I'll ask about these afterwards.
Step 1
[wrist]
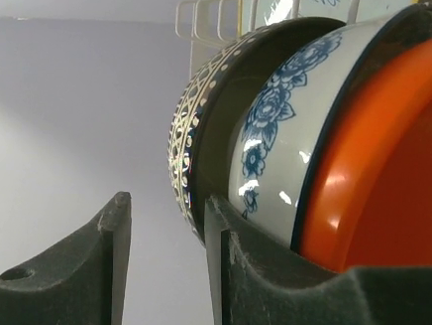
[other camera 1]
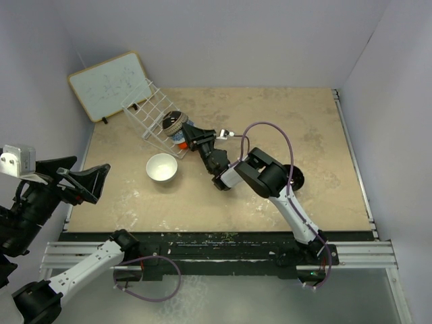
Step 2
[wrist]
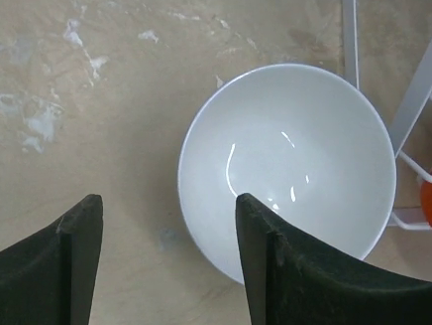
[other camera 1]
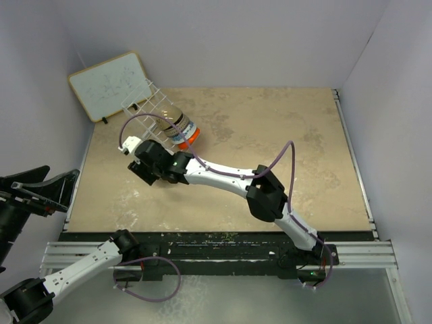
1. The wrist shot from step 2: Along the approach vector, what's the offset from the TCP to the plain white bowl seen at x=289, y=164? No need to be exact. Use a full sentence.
The gripper's remaining advance to be level with the plain white bowl seen at x=289, y=164 is 0.06 m.
